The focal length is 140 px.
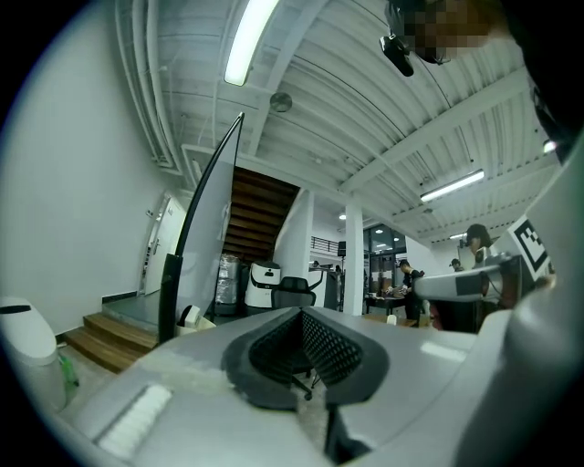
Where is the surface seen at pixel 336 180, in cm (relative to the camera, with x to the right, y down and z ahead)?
(76.7, -102.3, 238.2)

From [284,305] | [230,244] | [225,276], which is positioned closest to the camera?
[284,305]

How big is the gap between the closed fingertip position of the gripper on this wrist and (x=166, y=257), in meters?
0.29

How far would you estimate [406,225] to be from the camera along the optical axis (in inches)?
129.73

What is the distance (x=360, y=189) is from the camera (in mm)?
2484

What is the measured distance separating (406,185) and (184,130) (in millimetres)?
3869

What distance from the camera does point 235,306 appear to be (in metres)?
2.14

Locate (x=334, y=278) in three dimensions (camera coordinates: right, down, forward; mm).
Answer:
(749, 811, 2477)

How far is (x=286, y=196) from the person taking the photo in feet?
8.86

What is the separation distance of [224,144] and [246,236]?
2855mm

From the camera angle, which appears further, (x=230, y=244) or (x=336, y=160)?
(x=230, y=244)

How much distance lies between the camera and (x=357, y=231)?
7.687 ft

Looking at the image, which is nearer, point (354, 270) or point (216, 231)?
point (216, 231)

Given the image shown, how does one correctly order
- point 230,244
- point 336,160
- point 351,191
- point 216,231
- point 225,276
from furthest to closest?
1. point 230,244
2. point 351,191
3. point 225,276
4. point 336,160
5. point 216,231

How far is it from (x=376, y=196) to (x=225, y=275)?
3.31m

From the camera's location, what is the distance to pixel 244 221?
9.494 feet

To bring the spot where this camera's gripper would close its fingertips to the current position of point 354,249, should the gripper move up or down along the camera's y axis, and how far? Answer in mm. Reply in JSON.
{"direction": "down", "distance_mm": 185}

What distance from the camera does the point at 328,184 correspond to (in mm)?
2293

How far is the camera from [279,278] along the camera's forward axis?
8.515 ft

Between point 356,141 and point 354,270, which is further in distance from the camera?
point 354,270

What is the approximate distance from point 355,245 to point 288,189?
1566 millimetres

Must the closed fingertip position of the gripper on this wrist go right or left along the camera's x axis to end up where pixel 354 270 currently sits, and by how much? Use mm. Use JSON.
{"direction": "right", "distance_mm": 980}

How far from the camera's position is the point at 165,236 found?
2.46 meters

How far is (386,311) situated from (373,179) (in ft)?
7.56

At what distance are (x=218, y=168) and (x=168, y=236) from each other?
11.431 feet

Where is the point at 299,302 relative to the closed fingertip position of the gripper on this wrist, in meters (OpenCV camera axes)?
(0.051, 0.702, 1.358)

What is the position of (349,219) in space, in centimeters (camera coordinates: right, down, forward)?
(104.7, -31.3, 253.9)
